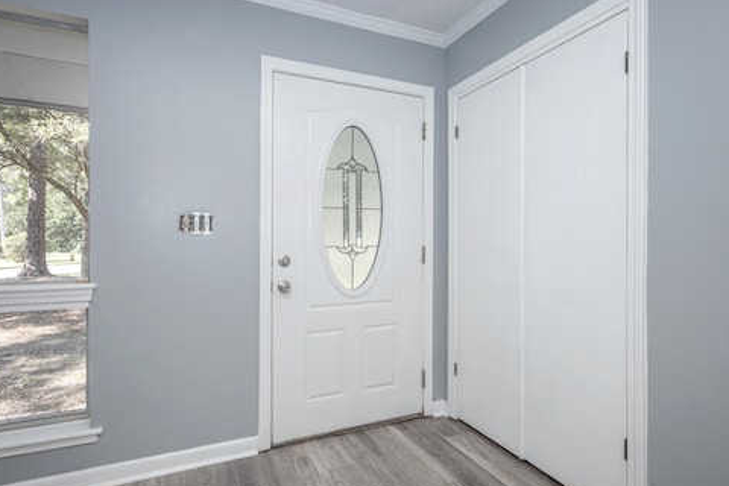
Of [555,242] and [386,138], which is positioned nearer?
[555,242]

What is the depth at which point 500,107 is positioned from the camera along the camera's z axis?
2.30m

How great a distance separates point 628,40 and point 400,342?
6.39 feet

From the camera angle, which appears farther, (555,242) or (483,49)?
(483,49)

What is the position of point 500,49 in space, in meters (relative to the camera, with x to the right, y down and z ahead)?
(0.77, -1.09, 2.30)

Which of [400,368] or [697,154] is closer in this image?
[697,154]

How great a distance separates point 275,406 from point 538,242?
1.71 m

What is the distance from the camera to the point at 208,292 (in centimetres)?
214

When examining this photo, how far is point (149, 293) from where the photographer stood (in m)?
2.02

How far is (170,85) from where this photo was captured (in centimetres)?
209

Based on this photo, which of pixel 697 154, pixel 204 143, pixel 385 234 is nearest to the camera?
pixel 697 154

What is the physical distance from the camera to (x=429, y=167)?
8.84 feet

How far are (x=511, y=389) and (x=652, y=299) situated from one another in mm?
947

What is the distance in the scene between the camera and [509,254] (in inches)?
87.5

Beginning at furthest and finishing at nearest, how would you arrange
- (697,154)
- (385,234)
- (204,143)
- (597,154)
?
(385,234) → (204,143) → (597,154) → (697,154)

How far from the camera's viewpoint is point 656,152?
1512mm

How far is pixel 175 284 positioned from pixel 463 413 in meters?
1.93

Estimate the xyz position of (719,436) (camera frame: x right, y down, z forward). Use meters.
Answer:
(1.19, 0.65, 1.30)

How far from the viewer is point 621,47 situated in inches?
65.0

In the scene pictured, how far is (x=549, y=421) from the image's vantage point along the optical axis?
195cm

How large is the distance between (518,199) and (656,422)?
46.3 inches

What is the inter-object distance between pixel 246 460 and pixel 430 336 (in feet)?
4.40

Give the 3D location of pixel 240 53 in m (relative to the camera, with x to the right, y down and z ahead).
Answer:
(-0.68, -1.03, 2.24)
